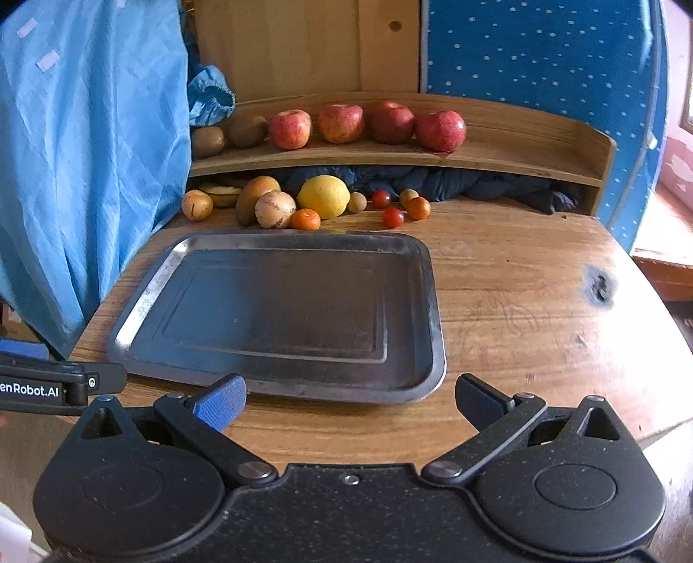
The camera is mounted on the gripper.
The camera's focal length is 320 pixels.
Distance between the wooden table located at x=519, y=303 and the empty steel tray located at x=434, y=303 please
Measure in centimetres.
about 9.4 cm
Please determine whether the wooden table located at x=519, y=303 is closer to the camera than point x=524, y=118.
yes
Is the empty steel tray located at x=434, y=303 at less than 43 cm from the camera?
yes
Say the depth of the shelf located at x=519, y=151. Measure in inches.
about 16.4 in
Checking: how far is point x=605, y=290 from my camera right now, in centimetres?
about 29.3 cm
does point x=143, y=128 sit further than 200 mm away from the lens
yes
